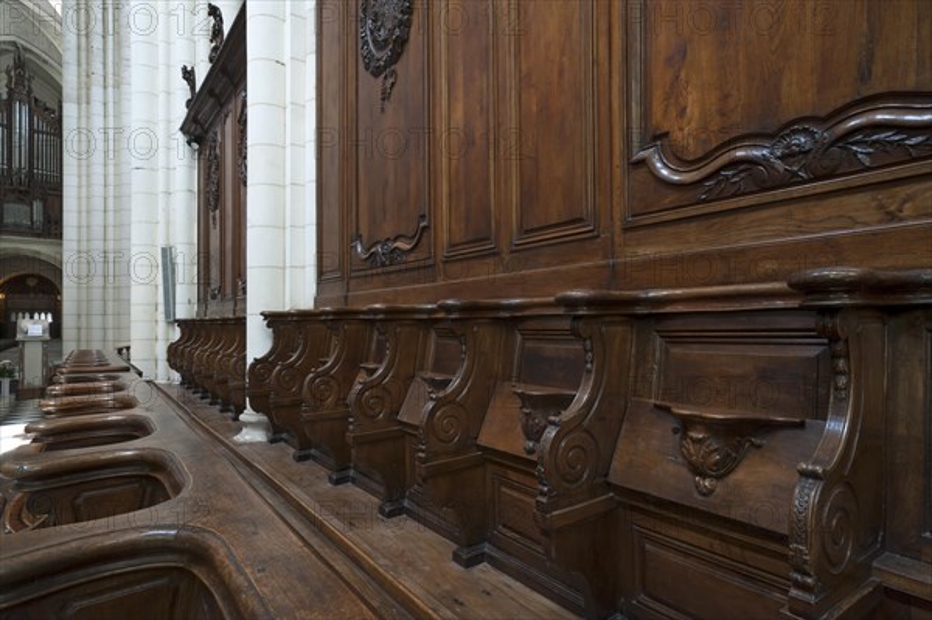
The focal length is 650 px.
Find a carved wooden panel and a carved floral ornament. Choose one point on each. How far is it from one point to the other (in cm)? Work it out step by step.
Carved wooden panel: at (744, 367), depth ≈ 184.2 cm
Carved floral ornament: at (718, 440), depth ≈ 173.6 cm
Gap in the image plane ≈ 22.0 cm
Depth gap = 184.2 − 173.6 = 10.6 cm
Total distance = √(gap in the image plane² + depth gap²) = √(22.0² + 10.6²) = 24.4 cm
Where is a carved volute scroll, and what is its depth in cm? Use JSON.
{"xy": [583, 418], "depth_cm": 198.9}
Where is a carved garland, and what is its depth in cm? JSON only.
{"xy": [390, 247], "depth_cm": 397.7}
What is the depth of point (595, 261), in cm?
245.5
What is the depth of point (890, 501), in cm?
153.8
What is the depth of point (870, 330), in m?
1.535
